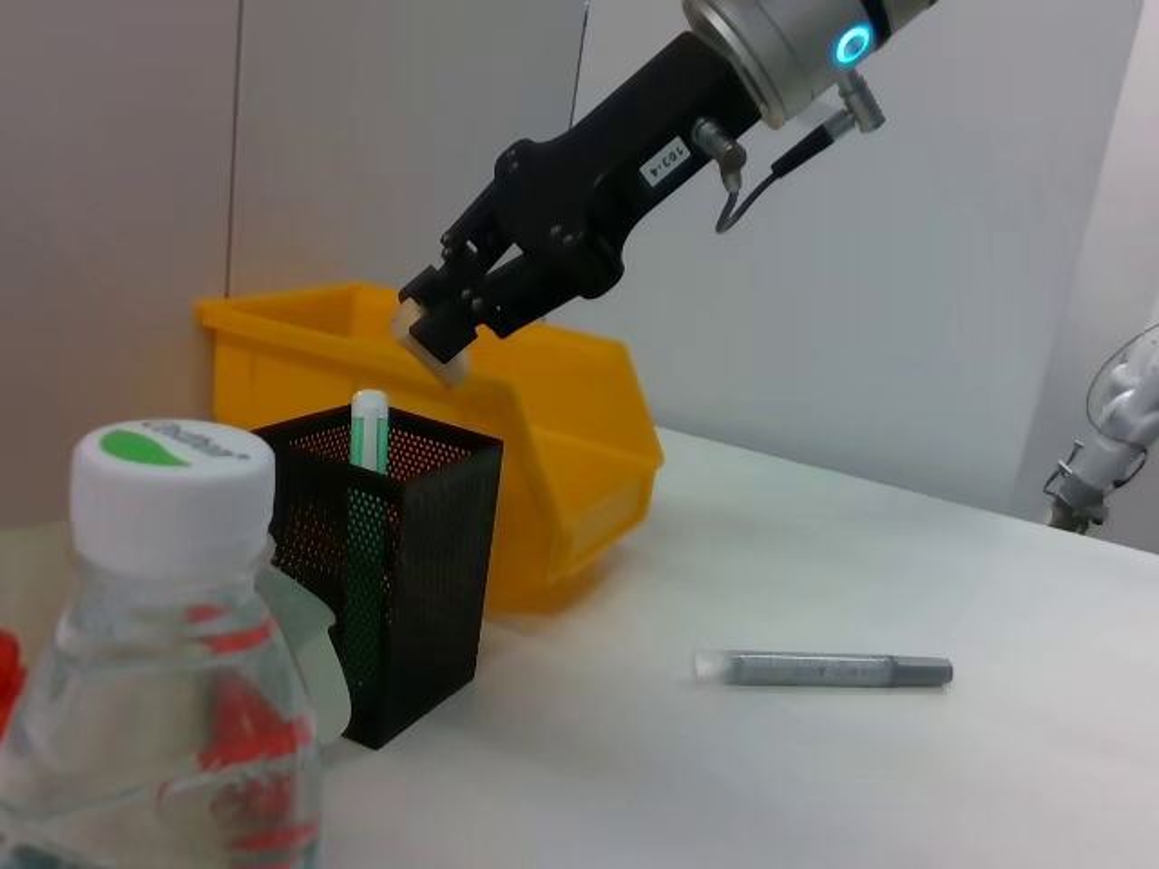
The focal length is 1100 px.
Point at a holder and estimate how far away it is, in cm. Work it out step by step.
Pixel: (390, 598)
Opposite edges: (376, 422), (417, 718)
Size in pixels = sqrt((417 - 376)**2 + (718 - 422)**2) = 299 px
True size ~ 11.8 cm
Distance = focal length * true size / size in pixels = 1100 * 11.8 / 299 = 43.4 cm
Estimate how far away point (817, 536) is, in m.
0.720
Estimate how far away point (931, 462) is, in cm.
87.7
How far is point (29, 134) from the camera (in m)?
0.449
